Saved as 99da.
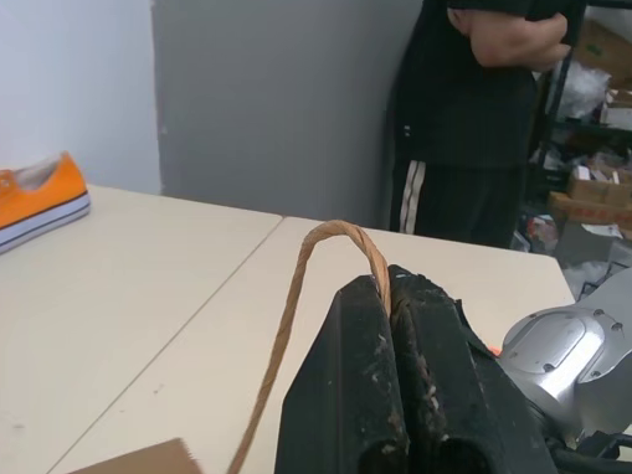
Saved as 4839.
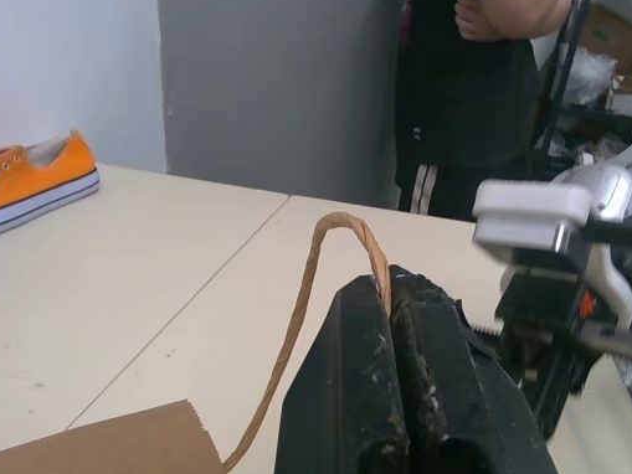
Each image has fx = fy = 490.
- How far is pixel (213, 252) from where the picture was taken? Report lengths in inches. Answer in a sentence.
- I'd say 21.1 inches.
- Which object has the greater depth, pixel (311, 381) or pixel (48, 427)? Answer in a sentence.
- Pixel (48, 427) is the more distant one.
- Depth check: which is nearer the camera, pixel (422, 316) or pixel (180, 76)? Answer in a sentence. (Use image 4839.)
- Pixel (422, 316) is nearer.
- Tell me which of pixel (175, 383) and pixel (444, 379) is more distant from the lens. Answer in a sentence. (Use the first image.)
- That would be pixel (175, 383).
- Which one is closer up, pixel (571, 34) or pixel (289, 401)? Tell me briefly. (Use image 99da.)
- pixel (289, 401)
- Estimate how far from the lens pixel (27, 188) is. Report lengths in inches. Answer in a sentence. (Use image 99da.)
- It's 24.0 inches away.
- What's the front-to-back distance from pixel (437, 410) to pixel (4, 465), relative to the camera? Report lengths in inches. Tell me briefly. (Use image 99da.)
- Around 9.6 inches, I think.
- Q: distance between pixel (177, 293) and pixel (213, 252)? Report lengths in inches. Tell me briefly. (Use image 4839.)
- roughly 3.3 inches
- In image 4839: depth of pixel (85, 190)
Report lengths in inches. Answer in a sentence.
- Pixel (85, 190) sits about 25.3 inches away.
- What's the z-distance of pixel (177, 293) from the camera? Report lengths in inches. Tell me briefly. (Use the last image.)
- Looks like 18.2 inches.
